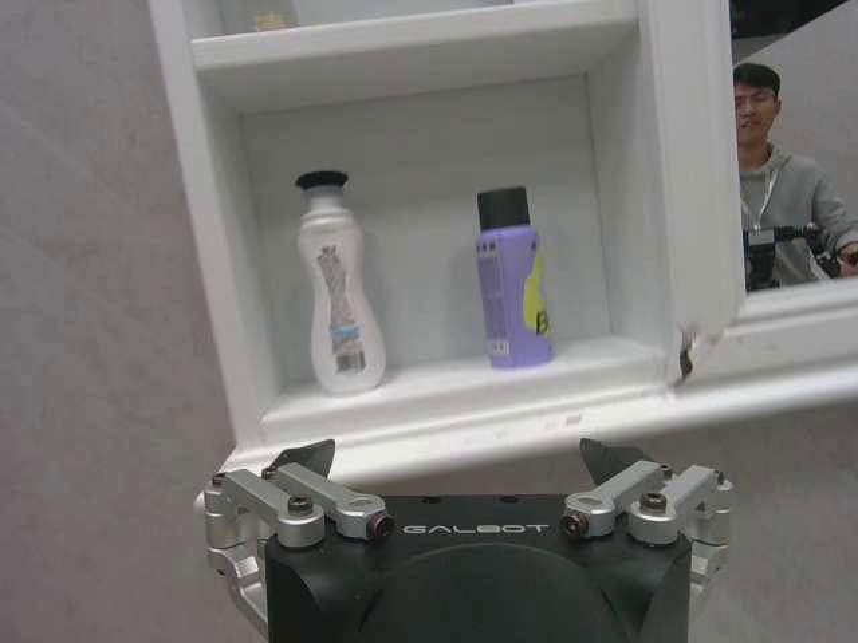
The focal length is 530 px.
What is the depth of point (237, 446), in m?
0.32
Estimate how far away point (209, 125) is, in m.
0.31
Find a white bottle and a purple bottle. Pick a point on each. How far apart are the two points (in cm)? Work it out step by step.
White bottle: pixel (335, 288), depth ≈ 33.8 cm
Purple bottle: pixel (511, 280), depth ≈ 34.4 cm
Difference across the image ≈ 11.3 cm
Depth difference = 34.4 - 33.8 = 0.6 cm
Distance = √(difference across the image² + depth difference²) = √(11.3² + 0.6²) = 11.3 cm
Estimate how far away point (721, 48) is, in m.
0.30
